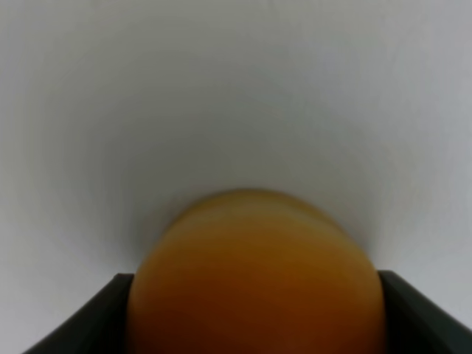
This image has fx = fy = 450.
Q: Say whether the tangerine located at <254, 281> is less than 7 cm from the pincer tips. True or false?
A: True.
